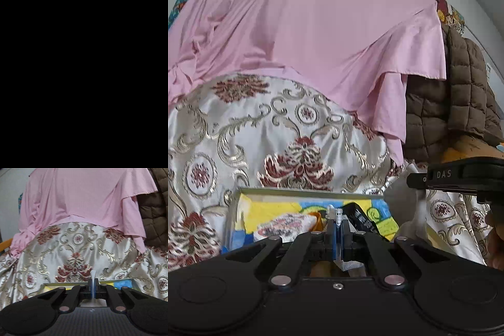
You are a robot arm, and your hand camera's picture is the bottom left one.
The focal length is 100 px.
If you measured straight from the pink cloth at (86, 197) to the point at (97, 213) with a ruler, what would you get? Answer in a sentence. Answer: A straight line from the pink cloth at (86, 197) to the point at (97, 213) would be 6.9 inches long.
Which is nearest the camera out of the point at (97, 213) and the point at (99, 228)? Answer in a sentence. Answer: Out of the point at (97, 213) and the point at (99, 228), closest to the camera is the point at (99, 228).
From where this photo was taken, how far away is the point at (60, 276)? Answer in a sentence. Answer: From where the picture was taken, the point at (60, 276) is about 15.5 inches away.
The point at (126, 231) nearer to the lens than the point at (103, 214)? (yes/no) Answer: yes
Depth reading at the pink cloth at (86, 197)? Answer in a sentence. Answer: The camera is separated from the pink cloth at (86, 197) by 28.6 inches.
The point at (88, 205) — depth? Answer in a sentence. Answer: Seen from the camera, the point at (88, 205) lies at a depth of 29.2 inches.
From this vantage point, how far off is the point at (111, 303)? Answer in a sentence. Answer: The point at (111, 303) is at a depth of 2.3 inches.
